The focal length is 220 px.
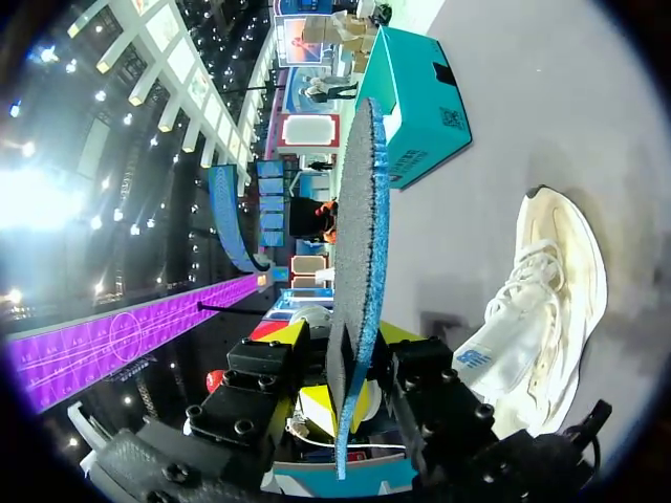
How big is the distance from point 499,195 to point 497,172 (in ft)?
0.116

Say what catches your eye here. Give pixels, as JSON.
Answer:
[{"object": "insole", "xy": [366, 232]}]

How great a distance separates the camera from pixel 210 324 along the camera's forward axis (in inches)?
256.48

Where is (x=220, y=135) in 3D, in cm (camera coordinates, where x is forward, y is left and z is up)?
(640.9, 421.6, 371.8)

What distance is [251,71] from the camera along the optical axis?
682.7cm

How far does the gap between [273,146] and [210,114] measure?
9.011ft

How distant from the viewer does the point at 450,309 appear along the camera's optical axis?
1.272 ft

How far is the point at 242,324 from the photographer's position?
6.798 metres

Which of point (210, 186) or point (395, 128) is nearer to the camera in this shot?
point (395, 128)

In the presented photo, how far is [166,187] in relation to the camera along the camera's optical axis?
4.674 metres

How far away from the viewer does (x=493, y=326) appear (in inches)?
5.35

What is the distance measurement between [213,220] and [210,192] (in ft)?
3.468

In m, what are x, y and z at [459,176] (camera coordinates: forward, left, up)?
(0.360, -0.224, 0.120)

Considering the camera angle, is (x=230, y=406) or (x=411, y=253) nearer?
(x=230, y=406)

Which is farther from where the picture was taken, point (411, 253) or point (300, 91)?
point (300, 91)

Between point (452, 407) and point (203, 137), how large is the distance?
322.55 inches

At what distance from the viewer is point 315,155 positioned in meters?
7.544

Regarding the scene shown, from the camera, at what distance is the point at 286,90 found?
661.9cm
